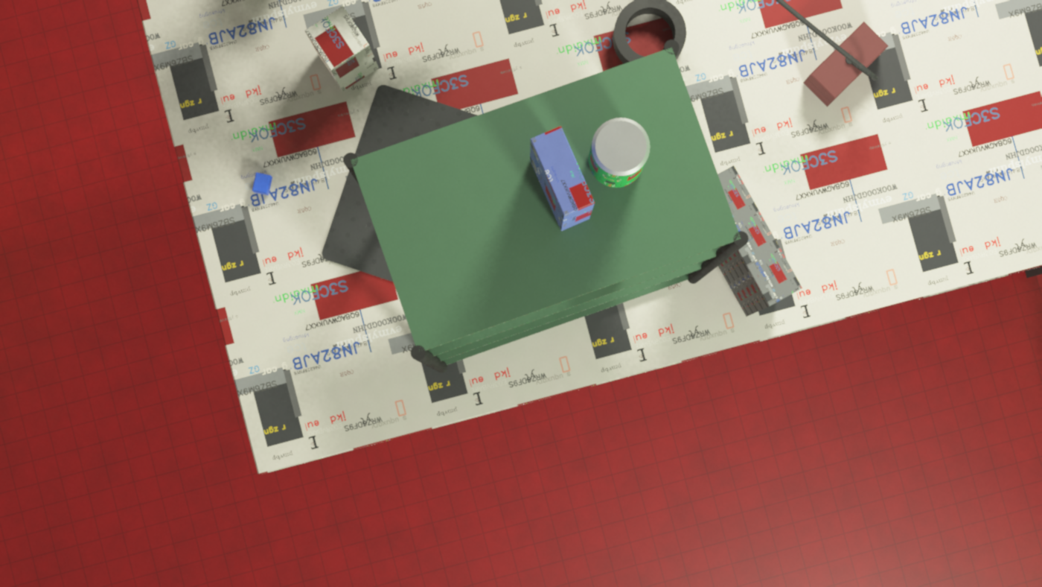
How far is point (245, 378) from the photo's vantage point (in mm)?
2994

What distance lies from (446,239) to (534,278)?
11.3 centimetres

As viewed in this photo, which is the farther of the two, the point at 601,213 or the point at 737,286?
the point at 737,286

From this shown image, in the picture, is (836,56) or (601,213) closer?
(601,213)

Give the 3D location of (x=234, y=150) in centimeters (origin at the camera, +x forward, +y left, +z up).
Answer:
(301.5, 43.9, 21.9)

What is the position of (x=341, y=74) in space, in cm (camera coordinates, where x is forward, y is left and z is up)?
(290.7, 26.4, 32.2)

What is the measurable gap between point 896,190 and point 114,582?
5.560 ft

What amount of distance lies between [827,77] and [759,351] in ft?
3.088

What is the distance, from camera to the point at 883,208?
9.869ft

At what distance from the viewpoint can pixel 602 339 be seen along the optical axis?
9.830 ft

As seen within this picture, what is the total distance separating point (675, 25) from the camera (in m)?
2.978

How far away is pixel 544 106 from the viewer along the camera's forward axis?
234.8 centimetres

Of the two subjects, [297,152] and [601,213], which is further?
[297,152]

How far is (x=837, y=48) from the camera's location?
283.7cm

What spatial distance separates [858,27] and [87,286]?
1626 mm

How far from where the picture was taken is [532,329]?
117.43 inches

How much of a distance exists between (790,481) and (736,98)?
39.77 inches

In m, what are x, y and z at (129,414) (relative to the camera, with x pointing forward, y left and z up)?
(3.774, 0.750, -0.232)

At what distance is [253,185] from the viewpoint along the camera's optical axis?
2.985 m

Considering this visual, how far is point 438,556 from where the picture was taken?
147.86 inches

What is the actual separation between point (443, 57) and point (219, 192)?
400mm
